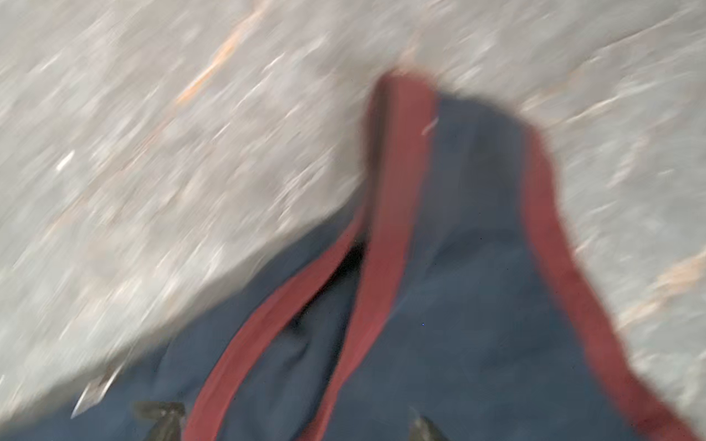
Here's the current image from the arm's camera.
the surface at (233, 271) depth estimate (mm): 199
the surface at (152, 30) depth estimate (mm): 219
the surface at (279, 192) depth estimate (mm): 205
